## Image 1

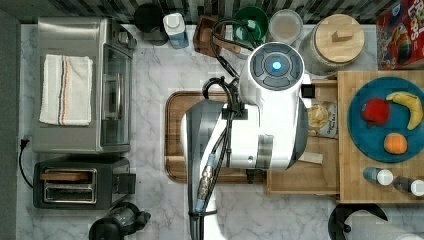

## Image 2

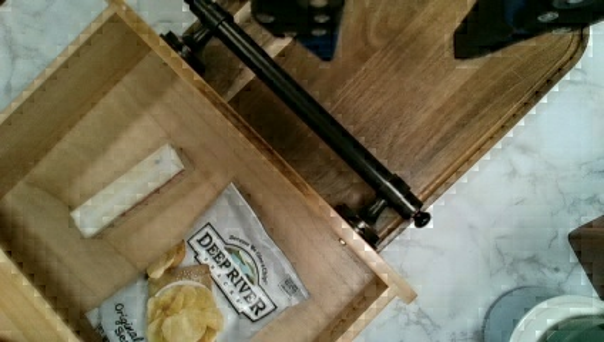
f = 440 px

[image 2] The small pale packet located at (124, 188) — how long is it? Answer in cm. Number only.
12
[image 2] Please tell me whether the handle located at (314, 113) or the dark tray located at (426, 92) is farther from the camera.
dark tray
